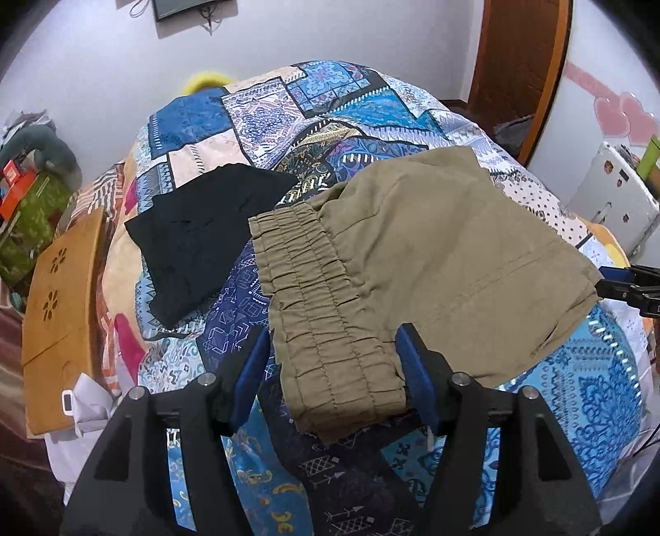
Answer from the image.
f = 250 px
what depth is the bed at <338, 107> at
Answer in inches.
20.8

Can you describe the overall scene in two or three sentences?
Two pieces of clothing lie on a surface covered with a colourful patchwork-print cloth, with black and blue gripper fingers reaching in from the near side. Assorted items are gathered around the edges, and a pale wall and a brown door are in the background.

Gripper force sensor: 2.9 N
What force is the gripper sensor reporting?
The gripper force sensor reports 2.9 N.

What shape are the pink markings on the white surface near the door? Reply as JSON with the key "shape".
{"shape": "heart"}

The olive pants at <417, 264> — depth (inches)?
5.8

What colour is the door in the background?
The door is brown.

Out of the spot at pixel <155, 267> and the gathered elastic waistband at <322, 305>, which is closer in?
gathered elastic waistband at <322, 305>

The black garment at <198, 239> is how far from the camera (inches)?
12.9

